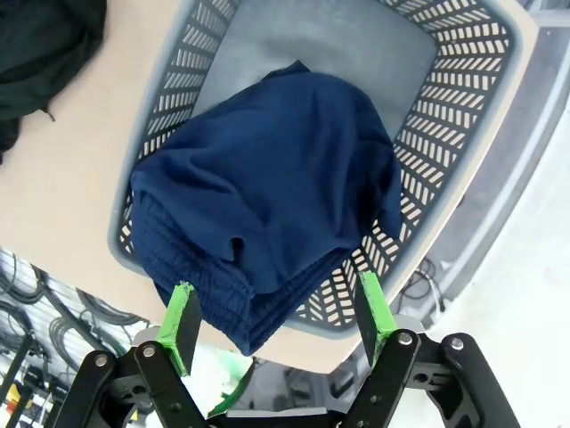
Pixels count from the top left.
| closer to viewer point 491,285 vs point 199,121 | point 199,121 |
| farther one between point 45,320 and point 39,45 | point 45,320 |
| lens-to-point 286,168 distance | 9.4 inches |
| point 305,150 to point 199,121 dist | 3.2 inches |
